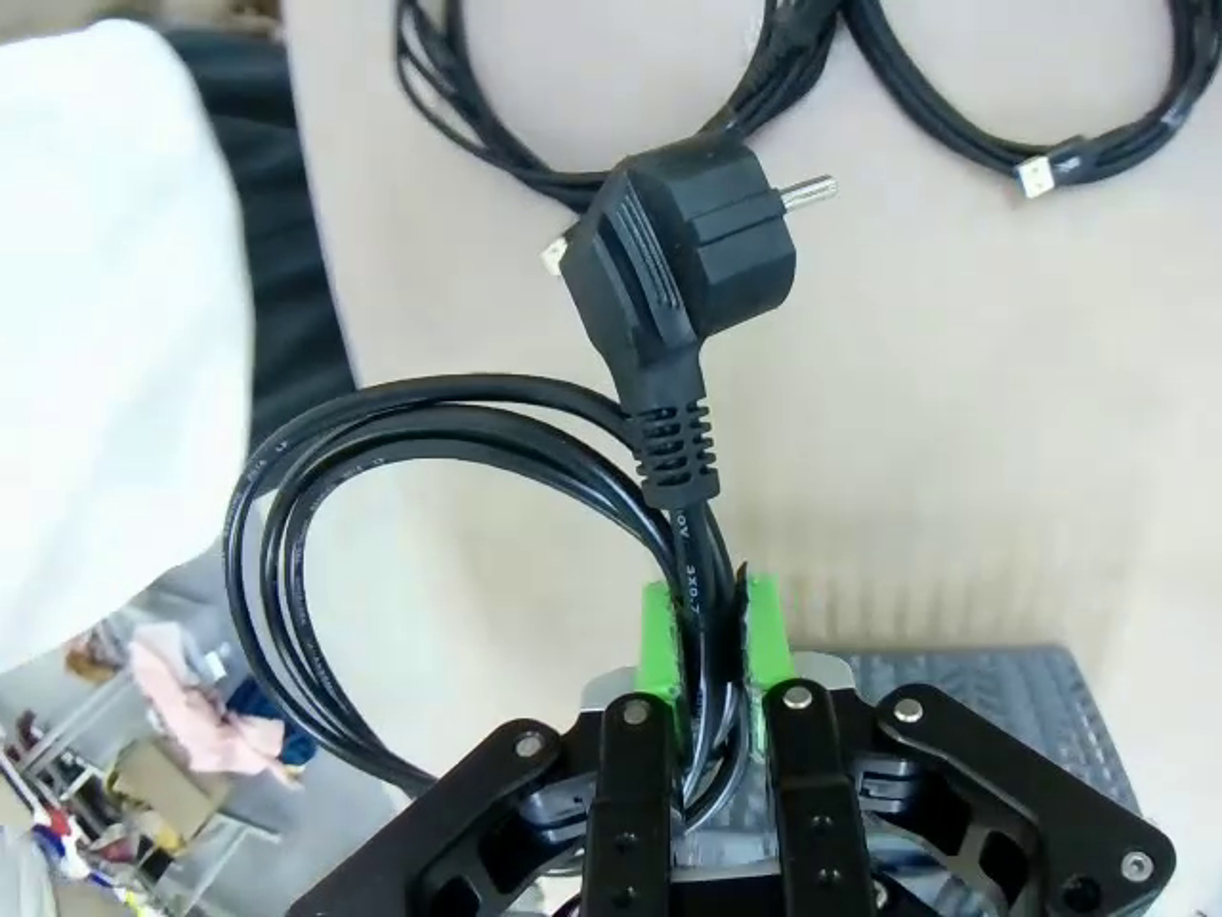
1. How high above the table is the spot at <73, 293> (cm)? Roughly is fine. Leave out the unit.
12
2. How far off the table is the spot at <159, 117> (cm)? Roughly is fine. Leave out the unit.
5
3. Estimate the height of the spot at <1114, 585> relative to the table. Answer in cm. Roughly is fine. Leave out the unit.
0
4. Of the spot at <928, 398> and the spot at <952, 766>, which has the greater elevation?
spot at <952, 766>
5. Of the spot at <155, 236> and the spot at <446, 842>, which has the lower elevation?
spot at <155, 236>
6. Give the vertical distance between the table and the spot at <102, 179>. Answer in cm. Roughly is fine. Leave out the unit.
9
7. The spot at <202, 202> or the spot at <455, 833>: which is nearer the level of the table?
spot at <202, 202>
